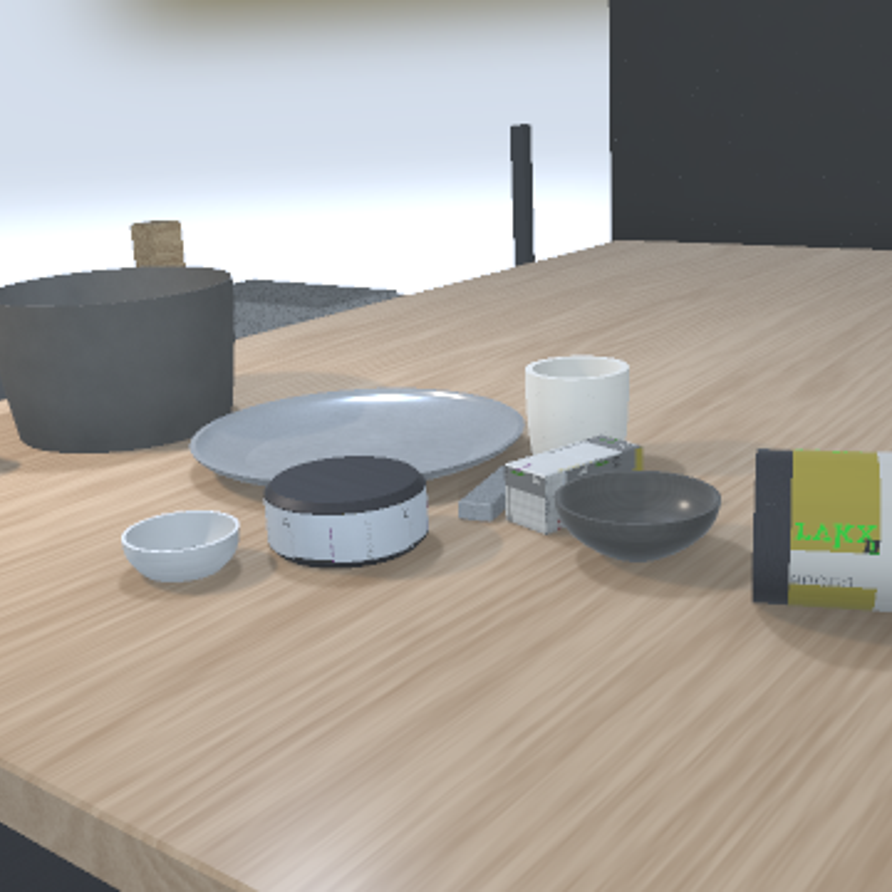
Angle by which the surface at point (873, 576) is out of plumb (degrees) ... 13
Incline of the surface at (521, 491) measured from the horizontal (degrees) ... 90
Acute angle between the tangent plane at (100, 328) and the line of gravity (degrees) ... 2
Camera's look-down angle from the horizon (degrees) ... 17
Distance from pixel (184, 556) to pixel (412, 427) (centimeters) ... 28
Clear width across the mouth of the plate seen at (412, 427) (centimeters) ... 21
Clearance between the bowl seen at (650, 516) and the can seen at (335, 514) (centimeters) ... 7
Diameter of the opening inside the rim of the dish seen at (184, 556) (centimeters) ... 6
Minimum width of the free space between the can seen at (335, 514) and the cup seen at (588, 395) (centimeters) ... 11
